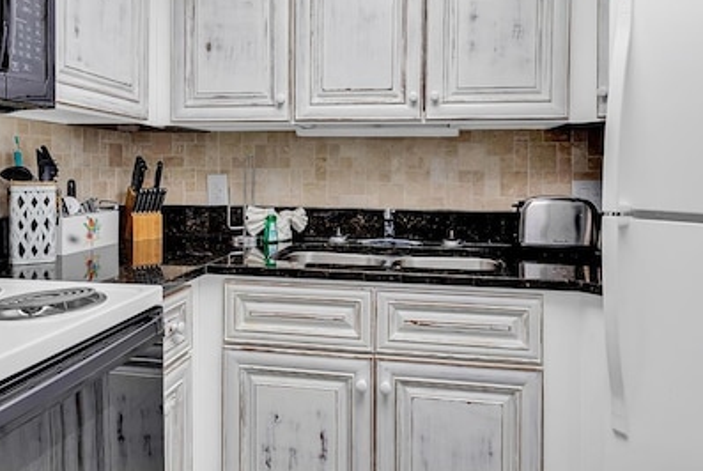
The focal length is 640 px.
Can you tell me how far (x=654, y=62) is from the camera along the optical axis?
1382mm

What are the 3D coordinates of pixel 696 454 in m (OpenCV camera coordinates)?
(0.68, 0.43, 1.37)

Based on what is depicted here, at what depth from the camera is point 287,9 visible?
213 cm

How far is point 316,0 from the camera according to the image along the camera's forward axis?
83.6 inches

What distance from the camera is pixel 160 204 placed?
234cm

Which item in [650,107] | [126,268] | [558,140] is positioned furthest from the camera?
[558,140]

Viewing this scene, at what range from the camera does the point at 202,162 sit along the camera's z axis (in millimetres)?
2561

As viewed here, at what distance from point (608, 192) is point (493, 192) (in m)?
0.92

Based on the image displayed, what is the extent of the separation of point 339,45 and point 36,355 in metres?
1.47

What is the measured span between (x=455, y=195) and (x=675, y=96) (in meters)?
1.14

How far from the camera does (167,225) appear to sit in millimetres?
2592

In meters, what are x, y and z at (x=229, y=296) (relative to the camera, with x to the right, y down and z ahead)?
(-0.38, 0.19, 1.96)

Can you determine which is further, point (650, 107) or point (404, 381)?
point (404, 381)

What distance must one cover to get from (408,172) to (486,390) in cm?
91

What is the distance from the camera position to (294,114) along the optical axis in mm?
2170

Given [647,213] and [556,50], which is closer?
[647,213]

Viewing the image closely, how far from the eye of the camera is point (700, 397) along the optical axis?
1346mm

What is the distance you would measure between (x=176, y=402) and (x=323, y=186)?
104 centimetres

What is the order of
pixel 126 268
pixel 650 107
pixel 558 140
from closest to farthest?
1. pixel 650 107
2. pixel 126 268
3. pixel 558 140

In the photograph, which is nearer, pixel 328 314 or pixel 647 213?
pixel 647 213

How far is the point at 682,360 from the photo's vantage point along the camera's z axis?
4.50 feet

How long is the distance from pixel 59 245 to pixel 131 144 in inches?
30.4

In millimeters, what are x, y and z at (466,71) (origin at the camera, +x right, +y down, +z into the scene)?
(373, -537, 2089)
